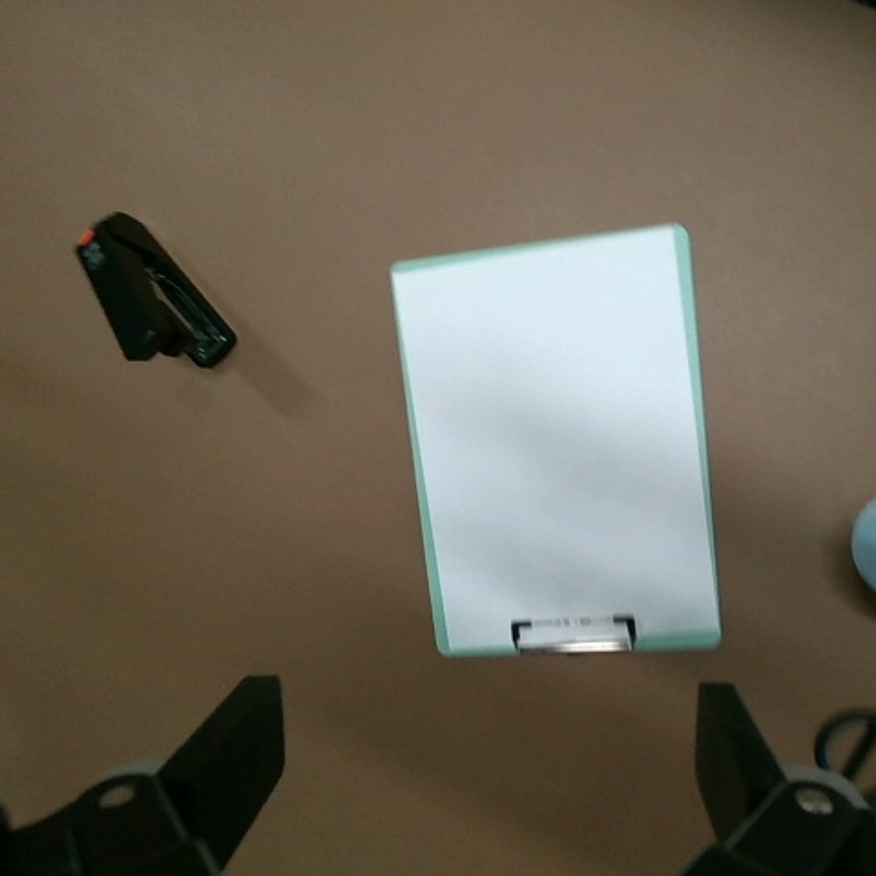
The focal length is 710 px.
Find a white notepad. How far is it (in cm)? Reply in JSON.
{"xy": [552, 365], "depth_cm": 52.3}
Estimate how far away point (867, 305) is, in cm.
48.3
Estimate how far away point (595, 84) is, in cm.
49.8
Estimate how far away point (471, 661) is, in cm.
56.2
